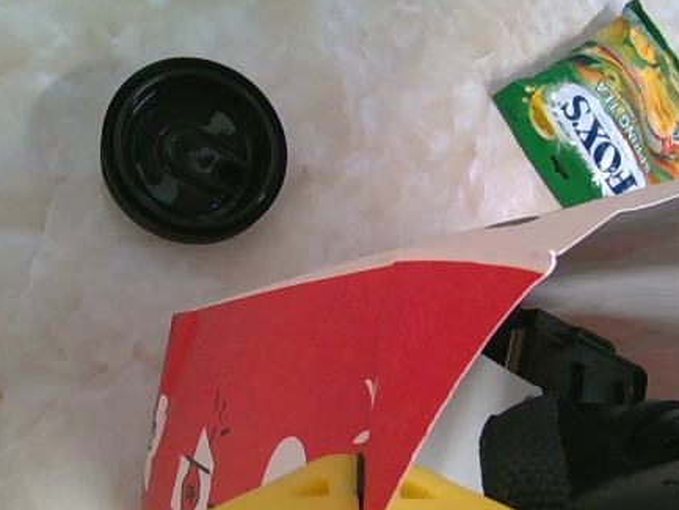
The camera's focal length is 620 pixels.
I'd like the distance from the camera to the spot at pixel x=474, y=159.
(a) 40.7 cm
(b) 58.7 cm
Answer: (a) 40.7 cm
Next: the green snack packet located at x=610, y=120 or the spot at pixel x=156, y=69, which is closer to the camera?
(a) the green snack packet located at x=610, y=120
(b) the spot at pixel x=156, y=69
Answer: (b) the spot at pixel x=156, y=69
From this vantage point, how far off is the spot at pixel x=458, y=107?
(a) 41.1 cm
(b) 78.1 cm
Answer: (a) 41.1 cm
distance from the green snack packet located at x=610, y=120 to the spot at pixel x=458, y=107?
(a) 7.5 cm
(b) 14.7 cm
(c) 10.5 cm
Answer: (c) 10.5 cm
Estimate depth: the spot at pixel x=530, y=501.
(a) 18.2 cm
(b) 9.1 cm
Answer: (b) 9.1 cm
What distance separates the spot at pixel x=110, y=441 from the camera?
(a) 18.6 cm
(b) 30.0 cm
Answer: (b) 30.0 cm
